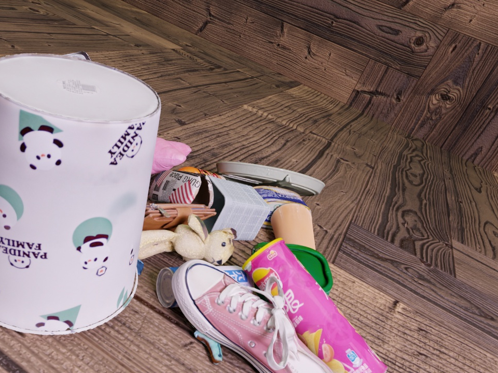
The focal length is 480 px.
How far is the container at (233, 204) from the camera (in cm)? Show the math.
Opposite edges: (211, 207), (269, 207)
True size ≈ 10.5 cm
Size in pixels = 269 - 211 = 58 px
Distance = focal length × true size / size in pixels = 480 × 10.5 / 58 = 86.9 cm
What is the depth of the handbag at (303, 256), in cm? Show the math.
Opposite edges: (254, 246), (332, 287)
True size ≈ 14.0 cm
Size in pixels = √((332 - 254)² + (287 - 246)²) = 88 px
Distance = focal length × true size / size in pixels = 480 × 14.0 / 88 = 76.4 cm
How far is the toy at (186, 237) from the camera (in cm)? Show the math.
Opposite edges: (141, 237), (233, 244)
True size ≈ 13.8 cm
Size in pixels = √((233 - 141)² + (244 - 237)²) = 92 px
Distance = focal length × true size / size in pixels = 480 × 13.8 / 92 = 72.0 cm
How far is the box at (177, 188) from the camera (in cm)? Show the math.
Opposite edges: (149, 187), (213, 192)
True size ≈ 11.1 cm
Size in pixels = √((213 - 149)² + (192 - 187)²) = 64 px
Distance = focal length × true size / size in pixels = 480 × 11.1 / 64 = 83.2 cm
